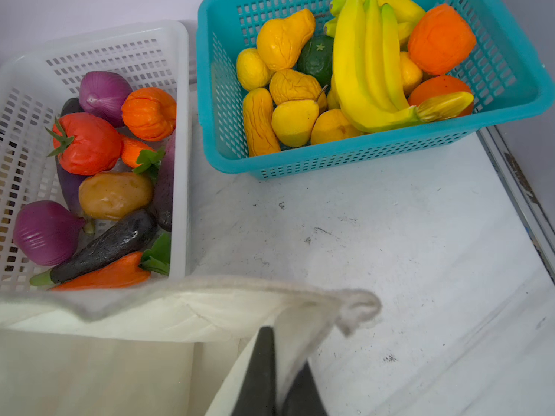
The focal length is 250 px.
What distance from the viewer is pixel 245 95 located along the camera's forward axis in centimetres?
38.5

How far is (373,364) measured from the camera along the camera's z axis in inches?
10.84

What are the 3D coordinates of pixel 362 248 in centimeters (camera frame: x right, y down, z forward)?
(10.5, 4.6, 31.3)

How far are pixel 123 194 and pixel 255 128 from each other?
0.18 m

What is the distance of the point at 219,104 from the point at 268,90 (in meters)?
0.12

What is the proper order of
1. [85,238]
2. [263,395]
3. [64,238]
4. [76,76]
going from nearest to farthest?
[263,395], [64,238], [85,238], [76,76]

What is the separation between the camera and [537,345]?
26.7cm

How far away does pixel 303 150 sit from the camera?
0.24m

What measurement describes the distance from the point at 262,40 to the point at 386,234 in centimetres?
29.0

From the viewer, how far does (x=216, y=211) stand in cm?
34.5

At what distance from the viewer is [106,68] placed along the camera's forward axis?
0.35 metres

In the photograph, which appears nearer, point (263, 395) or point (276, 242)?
point (263, 395)

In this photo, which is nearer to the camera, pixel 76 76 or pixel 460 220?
pixel 460 220

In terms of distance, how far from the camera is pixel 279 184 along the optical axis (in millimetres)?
349

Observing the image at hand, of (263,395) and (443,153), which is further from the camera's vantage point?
(443,153)

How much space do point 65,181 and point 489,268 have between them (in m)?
0.54

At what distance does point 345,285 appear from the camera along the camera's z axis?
30.1cm

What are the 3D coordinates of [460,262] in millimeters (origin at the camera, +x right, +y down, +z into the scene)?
(215, 60, 297)

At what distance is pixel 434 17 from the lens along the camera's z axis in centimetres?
28.1

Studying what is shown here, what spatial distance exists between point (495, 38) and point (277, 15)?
0.27 m

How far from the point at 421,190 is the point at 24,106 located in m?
0.55

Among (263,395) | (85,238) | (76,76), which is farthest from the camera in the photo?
(76,76)

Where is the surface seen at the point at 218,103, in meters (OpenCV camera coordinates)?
(-0.070, -0.117, 0.291)
